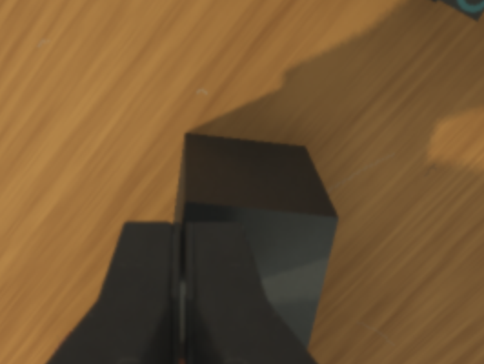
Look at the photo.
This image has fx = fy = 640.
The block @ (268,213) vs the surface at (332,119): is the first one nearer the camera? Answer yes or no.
Yes.
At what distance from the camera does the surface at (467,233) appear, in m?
Roughly 0.173 meters.
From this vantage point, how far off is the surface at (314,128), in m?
Roughly 0.157 meters.
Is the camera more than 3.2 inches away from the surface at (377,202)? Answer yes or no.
Yes.
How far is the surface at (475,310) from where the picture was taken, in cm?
Roughly 18.4 centimeters.
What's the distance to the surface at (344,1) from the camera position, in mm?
Roughly 145 millimeters.
